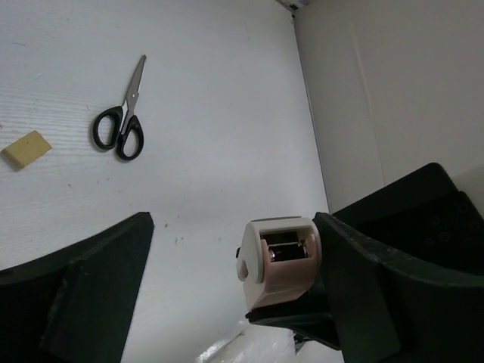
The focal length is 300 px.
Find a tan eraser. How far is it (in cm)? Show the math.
Location: (25, 147)
Edge pixels: (19, 139), (34, 160)
Apparent size = √((34 - 19)² + (160 - 139)²) = 26 px
Physical size ≈ 2.3 cm
Distance from the camera = focal length × physical size / apparent size = 300 × 2.3 / 26 = 26.5 cm
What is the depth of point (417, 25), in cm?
74.2
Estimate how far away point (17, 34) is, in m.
0.290
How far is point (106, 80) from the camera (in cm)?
35.9
